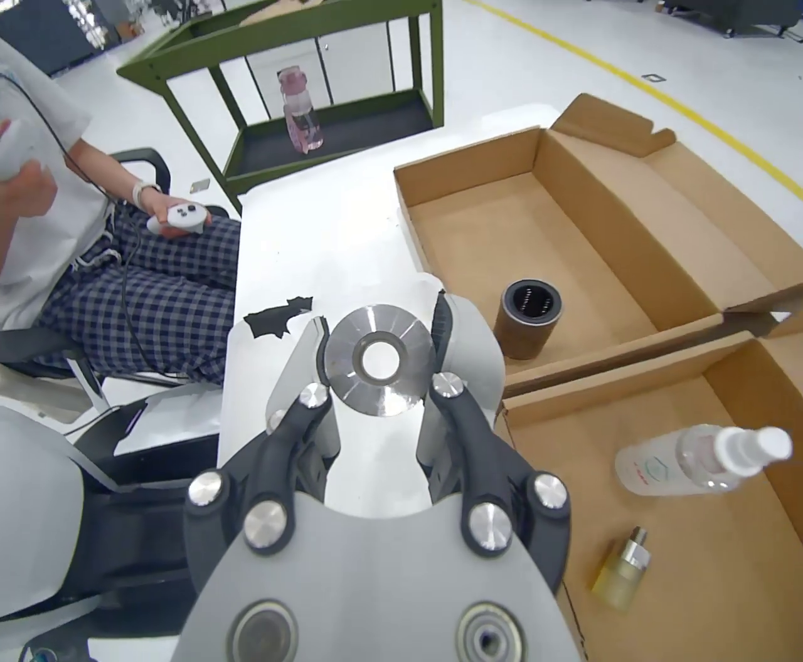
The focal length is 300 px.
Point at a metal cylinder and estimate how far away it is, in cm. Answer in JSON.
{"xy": [531, 306], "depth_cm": 27.1}
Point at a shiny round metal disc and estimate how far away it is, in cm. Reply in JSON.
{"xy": [369, 378], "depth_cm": 10.8}
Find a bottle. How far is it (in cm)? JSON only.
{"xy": [299, 113], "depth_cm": 87.7}
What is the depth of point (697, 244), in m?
0.28
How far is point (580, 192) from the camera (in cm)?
34.4
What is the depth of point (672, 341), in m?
0.22
